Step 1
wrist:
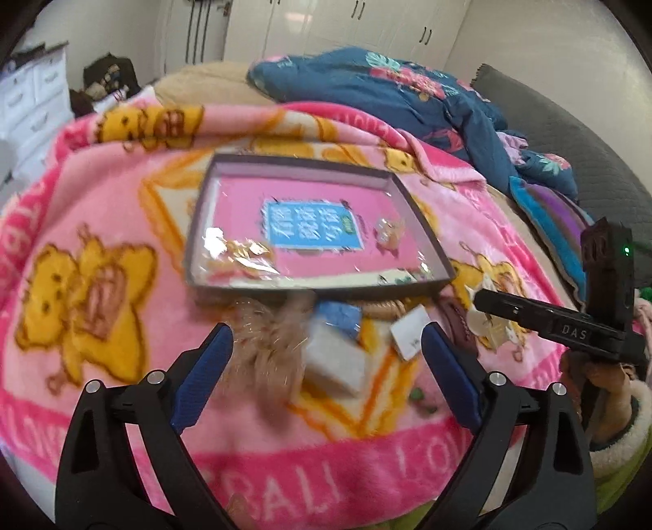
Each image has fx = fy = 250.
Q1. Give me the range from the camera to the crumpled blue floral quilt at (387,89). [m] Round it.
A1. 0.52 m

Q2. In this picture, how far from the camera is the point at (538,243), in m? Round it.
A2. 0.56 m

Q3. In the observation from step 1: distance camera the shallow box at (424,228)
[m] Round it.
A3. 0.35 m

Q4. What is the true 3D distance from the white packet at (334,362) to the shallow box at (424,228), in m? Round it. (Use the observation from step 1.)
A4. 0.24 m

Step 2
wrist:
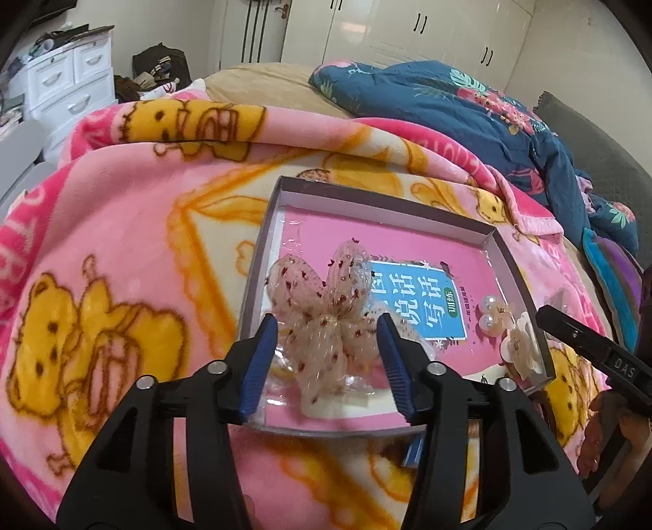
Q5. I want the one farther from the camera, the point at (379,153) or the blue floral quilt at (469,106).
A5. the blue floral quilt at (469,106)

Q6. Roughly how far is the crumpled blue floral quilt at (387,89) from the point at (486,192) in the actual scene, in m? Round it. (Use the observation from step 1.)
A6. 0.40 m

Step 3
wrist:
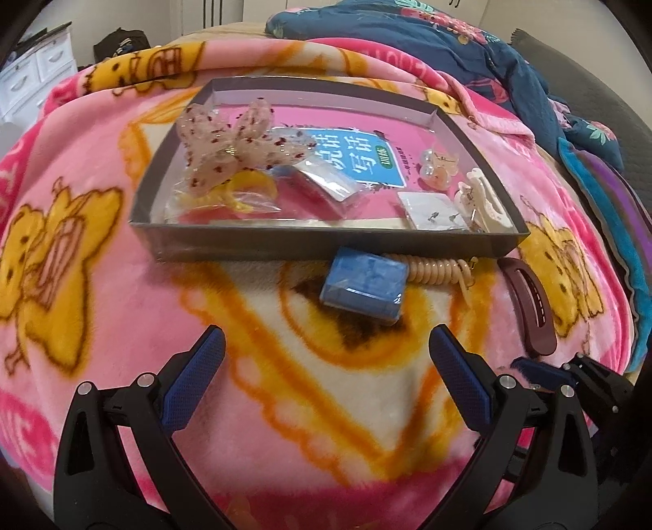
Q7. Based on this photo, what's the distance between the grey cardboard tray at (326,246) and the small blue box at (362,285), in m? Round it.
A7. 0.03 m

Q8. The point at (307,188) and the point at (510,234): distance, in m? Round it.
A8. 0.16 m

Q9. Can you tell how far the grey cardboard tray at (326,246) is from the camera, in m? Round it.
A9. 0.14 m

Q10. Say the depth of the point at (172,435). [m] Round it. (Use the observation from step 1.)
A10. 0.05 m

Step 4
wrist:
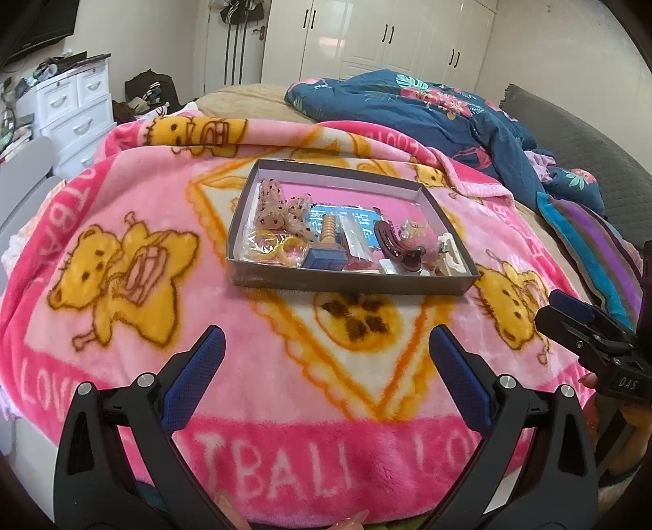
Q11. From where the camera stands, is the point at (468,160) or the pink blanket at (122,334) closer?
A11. the pink blanket at (122,334)

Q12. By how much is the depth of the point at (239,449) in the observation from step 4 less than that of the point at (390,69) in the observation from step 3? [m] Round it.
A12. 0.21 m

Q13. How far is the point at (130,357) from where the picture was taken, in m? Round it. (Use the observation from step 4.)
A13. 0.15 m

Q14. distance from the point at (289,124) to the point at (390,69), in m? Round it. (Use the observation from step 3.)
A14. 0.28 m

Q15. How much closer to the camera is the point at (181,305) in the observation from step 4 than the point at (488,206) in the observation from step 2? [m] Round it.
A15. 0.18 m

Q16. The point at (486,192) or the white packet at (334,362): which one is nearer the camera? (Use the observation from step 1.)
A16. the white packet at (334,362)

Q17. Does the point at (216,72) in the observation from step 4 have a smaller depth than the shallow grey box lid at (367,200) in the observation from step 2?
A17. no

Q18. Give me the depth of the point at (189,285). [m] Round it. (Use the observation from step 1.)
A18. 0.19 m

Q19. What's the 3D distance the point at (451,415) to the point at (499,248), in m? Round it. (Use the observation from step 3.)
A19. 0.14 m

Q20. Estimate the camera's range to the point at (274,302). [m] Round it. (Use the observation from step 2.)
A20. 0.15 m

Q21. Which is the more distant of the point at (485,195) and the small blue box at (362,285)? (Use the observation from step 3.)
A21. the point at (485,195)

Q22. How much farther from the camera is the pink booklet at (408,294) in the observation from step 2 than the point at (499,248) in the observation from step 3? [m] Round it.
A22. 0.05 m

